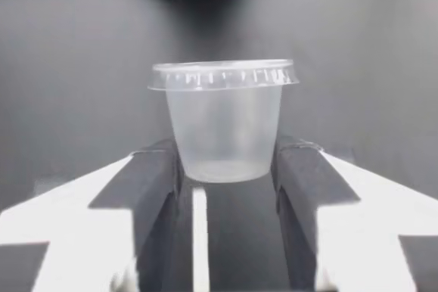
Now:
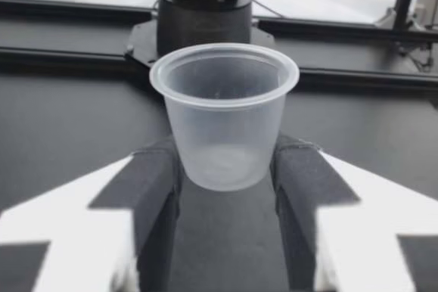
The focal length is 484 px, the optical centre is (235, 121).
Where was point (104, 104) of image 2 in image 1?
[96, 4]
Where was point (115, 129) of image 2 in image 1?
[111, 28]
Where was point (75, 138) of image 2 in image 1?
[71, 43]
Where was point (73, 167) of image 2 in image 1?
[73, 73]
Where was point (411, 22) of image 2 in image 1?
out of view
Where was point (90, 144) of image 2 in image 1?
[87, 47]
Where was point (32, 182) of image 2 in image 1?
[32, 93]
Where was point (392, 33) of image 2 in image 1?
out of view
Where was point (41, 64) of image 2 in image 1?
out of view
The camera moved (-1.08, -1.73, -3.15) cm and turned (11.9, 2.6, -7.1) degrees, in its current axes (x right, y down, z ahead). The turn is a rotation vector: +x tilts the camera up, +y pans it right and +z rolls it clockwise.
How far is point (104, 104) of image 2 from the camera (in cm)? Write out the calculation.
In image 1: (96, 4)
Lens distortion: small
Without the rotation = (96, 4) rotated by (-11.9, -2.6, 7.1) degrees = (86, 88)
Shift in x = 86 - 104 = -18 px
Pixels from centre = 86 - 235 = -149 px
Depth = (focal length × move right - pixels from centre × move ahead) / shift = (484 × (-1.08) - (-149) × (-3.15)) / (-18) = (-522.72 - 469.35) / (-18) = -992.07 / (-18) = 55.1 cm
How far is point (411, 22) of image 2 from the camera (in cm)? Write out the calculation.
In image 1: out of view, so can't triangulate
Depth ≈ 78.6 cm
